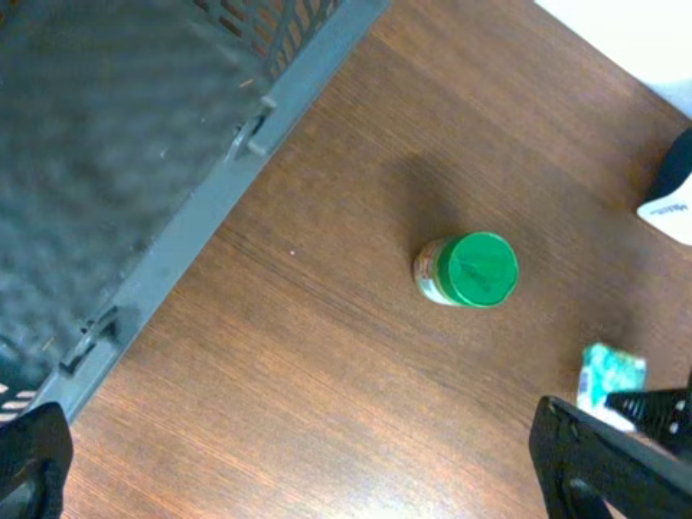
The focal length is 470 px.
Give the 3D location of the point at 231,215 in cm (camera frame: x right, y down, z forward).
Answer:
(-11.3, -4.3, 45.3)

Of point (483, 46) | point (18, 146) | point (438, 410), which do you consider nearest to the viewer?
point (18, 146)

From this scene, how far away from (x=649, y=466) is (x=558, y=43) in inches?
23.19

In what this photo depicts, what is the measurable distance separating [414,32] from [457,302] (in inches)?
11.67

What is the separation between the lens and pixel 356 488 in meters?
0.468

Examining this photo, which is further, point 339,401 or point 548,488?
point 339,401

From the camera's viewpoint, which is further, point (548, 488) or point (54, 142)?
point (54, 142)

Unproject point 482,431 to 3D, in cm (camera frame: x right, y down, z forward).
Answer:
(14.2, 18.1, 50.4)

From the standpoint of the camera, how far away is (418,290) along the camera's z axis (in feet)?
1.625

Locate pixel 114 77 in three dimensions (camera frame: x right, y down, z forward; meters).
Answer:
(-0.223, -0.176, 0.430)

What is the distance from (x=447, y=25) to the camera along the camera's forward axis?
522 millimetres

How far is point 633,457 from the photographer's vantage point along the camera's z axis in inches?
2.91

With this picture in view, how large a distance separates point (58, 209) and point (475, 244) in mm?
380

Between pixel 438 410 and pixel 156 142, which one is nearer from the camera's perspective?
pixel 156 142

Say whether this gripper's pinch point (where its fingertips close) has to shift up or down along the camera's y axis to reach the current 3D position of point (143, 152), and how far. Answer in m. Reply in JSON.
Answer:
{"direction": "up", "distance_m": 0.137}

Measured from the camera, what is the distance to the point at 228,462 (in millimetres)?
439

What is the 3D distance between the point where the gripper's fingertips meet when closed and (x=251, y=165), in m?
0.148

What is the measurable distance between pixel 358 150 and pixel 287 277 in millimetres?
151

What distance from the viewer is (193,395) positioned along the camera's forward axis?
0.434 meters

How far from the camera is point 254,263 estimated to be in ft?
1.494

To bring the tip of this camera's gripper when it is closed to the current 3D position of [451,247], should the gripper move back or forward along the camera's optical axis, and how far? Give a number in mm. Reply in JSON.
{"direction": "forward", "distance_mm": 324}

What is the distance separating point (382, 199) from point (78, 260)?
11.92 inches

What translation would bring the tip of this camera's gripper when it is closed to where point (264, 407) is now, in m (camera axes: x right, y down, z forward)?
(-0.070, 0.110, 0.356)

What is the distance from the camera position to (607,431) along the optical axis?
83 mm

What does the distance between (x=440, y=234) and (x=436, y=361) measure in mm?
133

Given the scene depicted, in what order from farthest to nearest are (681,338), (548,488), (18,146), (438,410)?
(681,338)
(438,410)
(18,146)
(548,488)

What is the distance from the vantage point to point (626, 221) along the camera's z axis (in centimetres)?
56.2
